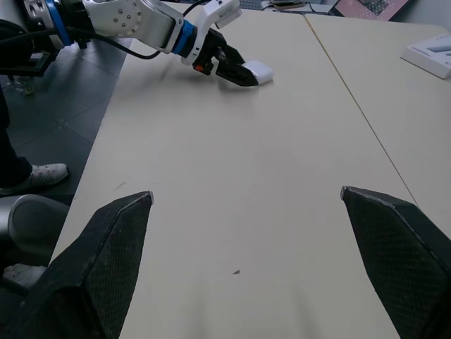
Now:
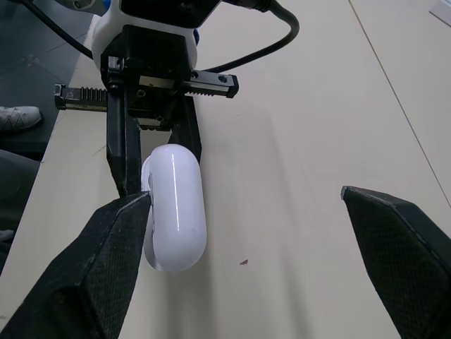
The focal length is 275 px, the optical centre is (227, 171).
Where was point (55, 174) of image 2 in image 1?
[84, 206]
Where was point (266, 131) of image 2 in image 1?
[256, 165]
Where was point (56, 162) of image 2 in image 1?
[85, 197]
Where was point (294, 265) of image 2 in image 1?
[282, 275]
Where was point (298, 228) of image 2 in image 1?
[285, 244]
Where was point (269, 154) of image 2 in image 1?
[259, 183]
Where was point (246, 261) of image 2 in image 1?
[238, 271]
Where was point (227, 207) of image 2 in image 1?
[222, 228]
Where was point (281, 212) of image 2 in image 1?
[270, 231]
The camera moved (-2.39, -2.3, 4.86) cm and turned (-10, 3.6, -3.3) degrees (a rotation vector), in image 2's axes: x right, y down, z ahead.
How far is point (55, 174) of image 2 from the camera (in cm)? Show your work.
In image 1: (84, 206)
Lens distortion: small
With the camera's turn undone = (84, 206) rotated by (10, -3.6, 3.3) degrees = (62, 149)
Shift in y = 149 − 174 = -25 px
Pixels from centre = 149 − 171 = -22 px
Depth = (focal length × move down − pixels from centre × move ahead) / shift = (275 × (-2.3) − (-22) × 4.86) / (-25) = (-632.5 − (-106.92)) / (-25) = -525.58 / (-25) = 21.0 cm
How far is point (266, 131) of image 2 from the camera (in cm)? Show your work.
In image 1: (256, 165)
Lens distortion: small
With the camera's turn undone = (256, 165) rotated by (10, -3.6, 3.3) degrees = (241, 118)
Shift in x = 241 − 266 = -25 px
Pixels from centre = 241 − 227 = 14 px
Depth = (focal length × move right − pixels from centre × move ahead) / shift = (275 × (-2.39) − 14 × 4.86) / (-25) = (-657.25 − 68.04) / (-25) = -725.29 / (-25) = 29.0 cm
